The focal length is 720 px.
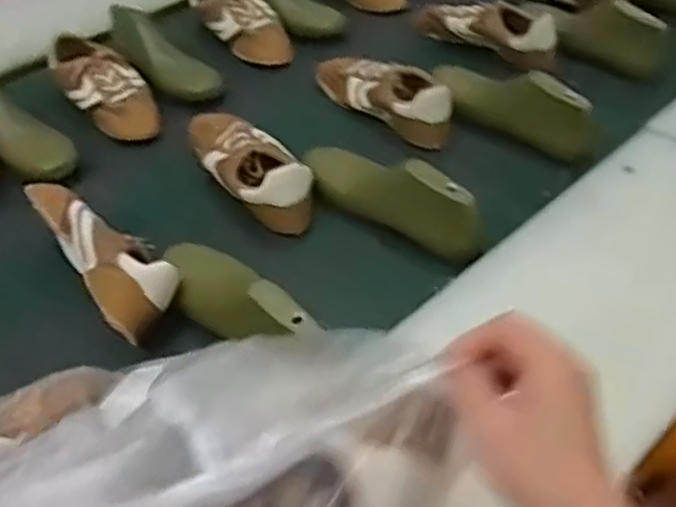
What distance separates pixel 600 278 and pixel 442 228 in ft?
0.584

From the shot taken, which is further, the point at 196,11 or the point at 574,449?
the point at 196,11

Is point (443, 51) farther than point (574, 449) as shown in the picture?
Yes

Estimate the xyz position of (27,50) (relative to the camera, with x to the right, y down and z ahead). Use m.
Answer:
(-0.591, -0.387, 1.406)

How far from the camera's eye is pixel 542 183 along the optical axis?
1.025 metres

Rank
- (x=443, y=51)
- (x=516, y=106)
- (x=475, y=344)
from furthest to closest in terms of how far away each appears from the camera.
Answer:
(x=443, y=51), (x=516, y=106), (x=475, y=344)

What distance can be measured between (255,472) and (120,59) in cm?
92.5

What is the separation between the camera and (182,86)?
3.668 ft

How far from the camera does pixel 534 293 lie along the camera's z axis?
0.727 m

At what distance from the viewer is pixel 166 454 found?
34.1 centimetres

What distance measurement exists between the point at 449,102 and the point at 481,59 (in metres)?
0.260

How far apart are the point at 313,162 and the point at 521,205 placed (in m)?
0.327

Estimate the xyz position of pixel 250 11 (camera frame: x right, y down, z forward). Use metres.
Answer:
(-0.147, -0.408, 1.229)

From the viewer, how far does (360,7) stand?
133.3 centimetres

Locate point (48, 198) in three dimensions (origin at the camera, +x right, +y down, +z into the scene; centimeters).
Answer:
(-32.8, -6.2, 83.6)

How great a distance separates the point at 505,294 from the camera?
72.7cm

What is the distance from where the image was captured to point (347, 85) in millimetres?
1072

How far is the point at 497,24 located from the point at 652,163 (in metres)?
0.388

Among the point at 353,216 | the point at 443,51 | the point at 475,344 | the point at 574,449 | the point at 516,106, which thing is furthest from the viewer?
the point at 443,51

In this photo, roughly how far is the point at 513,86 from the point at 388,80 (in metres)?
0.178

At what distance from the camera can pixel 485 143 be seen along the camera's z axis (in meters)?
1.041

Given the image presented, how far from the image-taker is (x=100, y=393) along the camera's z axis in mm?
526

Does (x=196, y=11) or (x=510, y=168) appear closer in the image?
(x=510, y=168)
